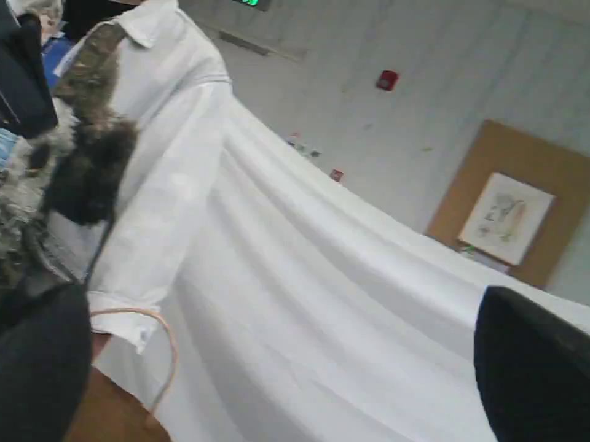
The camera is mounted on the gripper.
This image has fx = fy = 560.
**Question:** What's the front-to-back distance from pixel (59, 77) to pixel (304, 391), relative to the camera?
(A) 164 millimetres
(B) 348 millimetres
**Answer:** (B)

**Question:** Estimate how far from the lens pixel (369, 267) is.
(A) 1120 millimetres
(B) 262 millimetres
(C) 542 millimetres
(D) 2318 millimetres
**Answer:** (A)

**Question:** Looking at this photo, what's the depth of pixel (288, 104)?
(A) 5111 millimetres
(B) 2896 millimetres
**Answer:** (A)

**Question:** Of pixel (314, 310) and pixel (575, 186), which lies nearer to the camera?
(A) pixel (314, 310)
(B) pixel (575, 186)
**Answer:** (A)

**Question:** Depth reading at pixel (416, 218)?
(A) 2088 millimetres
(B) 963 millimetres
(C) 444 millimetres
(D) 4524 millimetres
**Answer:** (D)

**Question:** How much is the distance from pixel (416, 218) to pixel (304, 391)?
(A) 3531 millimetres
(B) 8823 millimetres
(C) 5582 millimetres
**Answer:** (A)

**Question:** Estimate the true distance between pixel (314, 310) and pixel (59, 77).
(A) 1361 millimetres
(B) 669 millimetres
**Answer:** (B)

